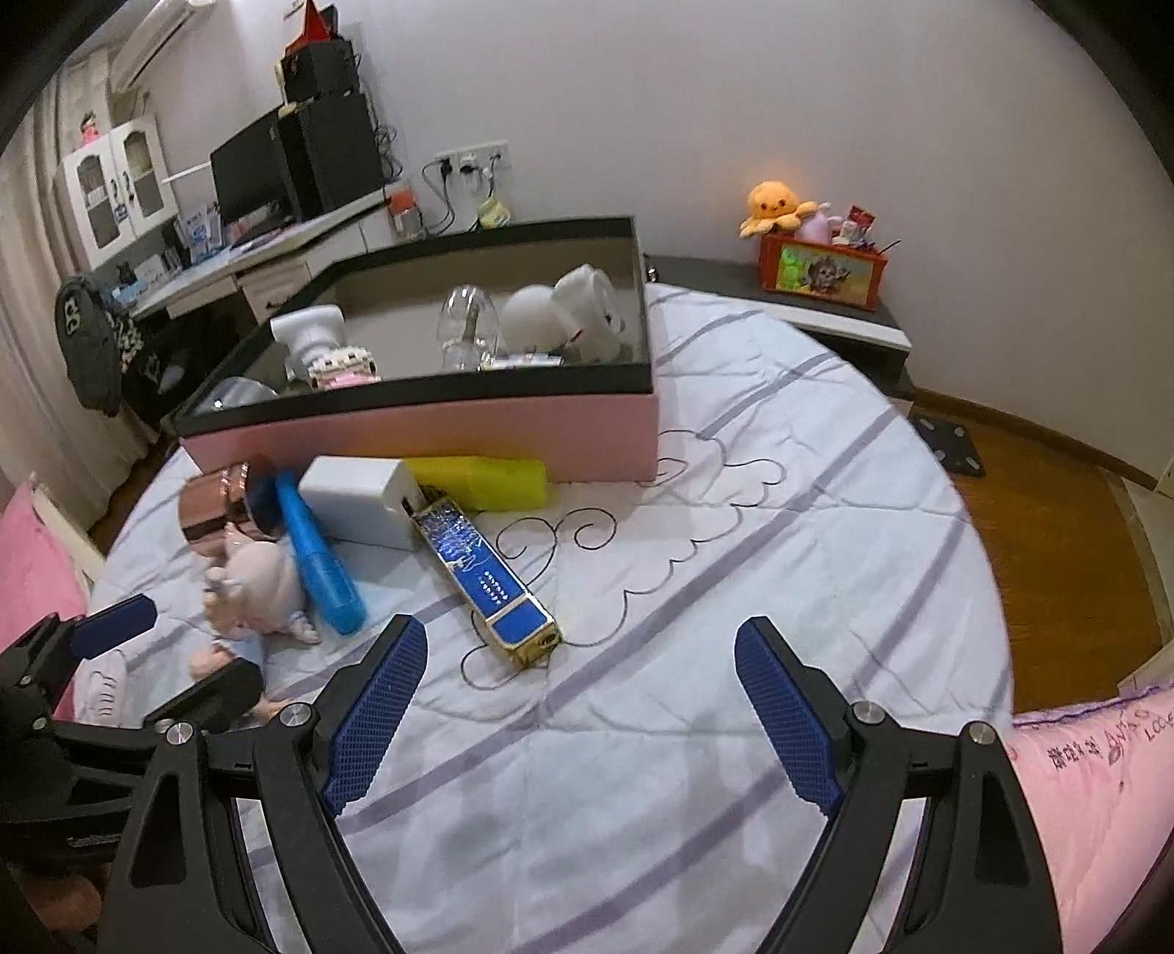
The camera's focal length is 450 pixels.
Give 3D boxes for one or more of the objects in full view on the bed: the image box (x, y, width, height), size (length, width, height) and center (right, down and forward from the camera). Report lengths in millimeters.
blue marker: [275, 471, 91, 165], [96, 19, 23], [-123, 30, 174] mm

